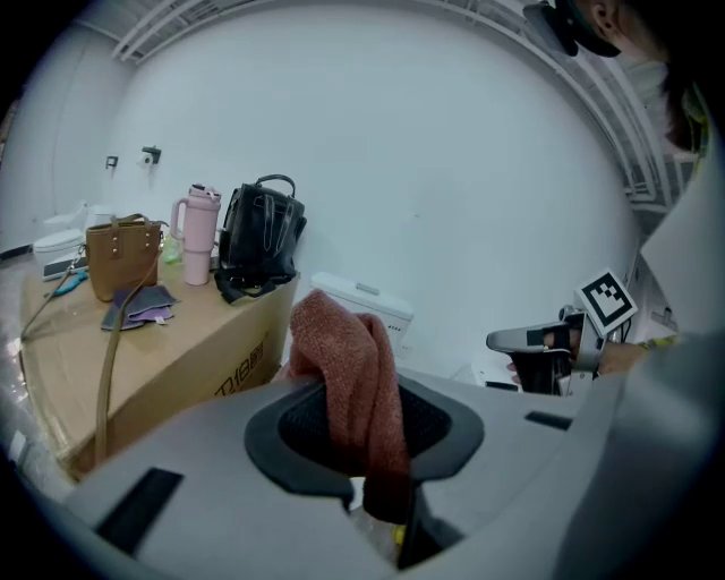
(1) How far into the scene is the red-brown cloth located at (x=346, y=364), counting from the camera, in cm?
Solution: 7.9
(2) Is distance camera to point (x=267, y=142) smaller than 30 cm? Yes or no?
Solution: no
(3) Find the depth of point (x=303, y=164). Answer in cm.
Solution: 59.6
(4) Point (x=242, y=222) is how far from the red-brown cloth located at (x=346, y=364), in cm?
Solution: 52.5
